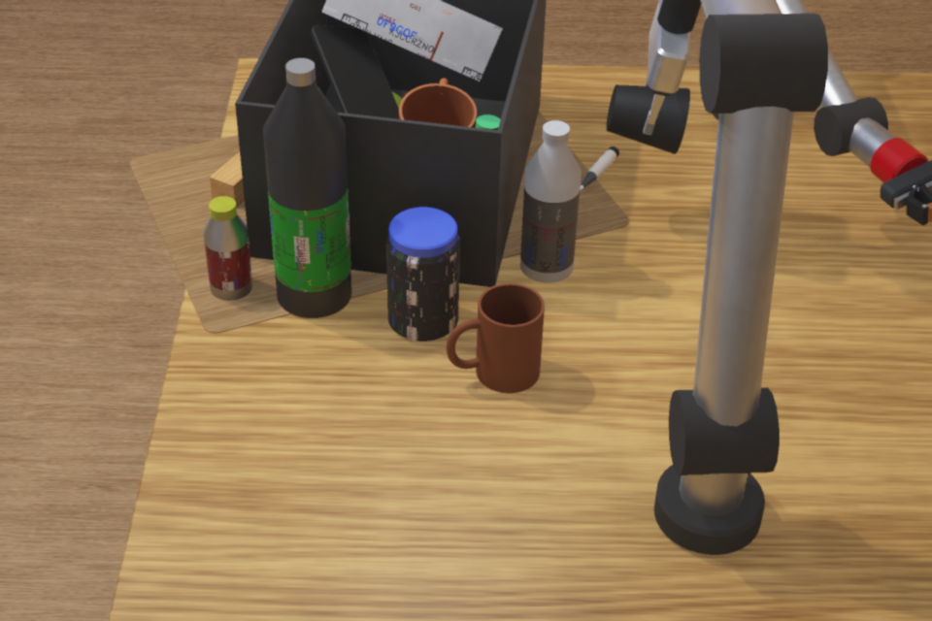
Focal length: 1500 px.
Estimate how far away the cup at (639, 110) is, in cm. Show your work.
Real size ≈ 9.2 cm
Edge pixels: (609, 103), (686, 122)
Size in the image = √((686 − 609)² + (122 − 103)²) = 79 px
Distance = focal length × real size ÷ size in the image = 1500 × 9.2 ÷ 79 = 174.7 cm
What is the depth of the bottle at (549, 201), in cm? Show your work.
Real size ≈ 6.2 cm
Edge pixels: (523, 199), (578, 204)
Size in the image = √((578 − 523)² + (204 − 199)²) = 55 px
Distance = focal length × real size ÷ size in the image = 1500 × 6.2 ÷ 55 = 169.1 cm
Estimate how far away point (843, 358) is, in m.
1.701
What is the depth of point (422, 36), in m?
1.825
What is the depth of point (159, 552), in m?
1.470
